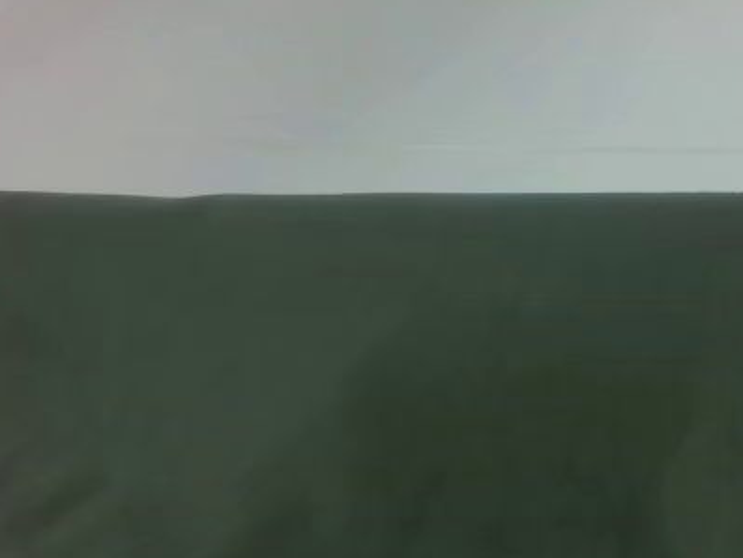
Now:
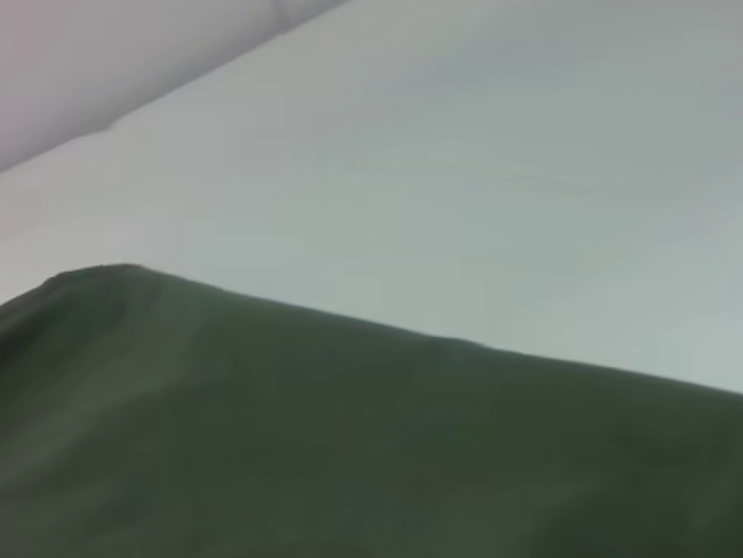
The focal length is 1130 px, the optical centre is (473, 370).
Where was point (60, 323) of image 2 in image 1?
out of view
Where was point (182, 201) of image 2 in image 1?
out of view
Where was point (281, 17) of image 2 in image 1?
out of view
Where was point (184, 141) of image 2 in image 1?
out of view
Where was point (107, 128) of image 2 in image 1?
out of view
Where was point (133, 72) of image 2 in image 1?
out of view
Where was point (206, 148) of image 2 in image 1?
out of view
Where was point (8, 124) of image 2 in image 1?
out of view
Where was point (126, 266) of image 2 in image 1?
out of view
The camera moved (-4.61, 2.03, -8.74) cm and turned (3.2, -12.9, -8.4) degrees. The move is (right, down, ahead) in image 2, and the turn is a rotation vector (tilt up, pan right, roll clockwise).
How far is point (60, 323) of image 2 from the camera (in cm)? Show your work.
In image 1: out of view, so can't triangulate
Depth ≈ 62.4 cm
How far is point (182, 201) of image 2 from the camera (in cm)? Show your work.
In image 1: out of view, so can't triangulate
Depth ≈ 75.9 cm
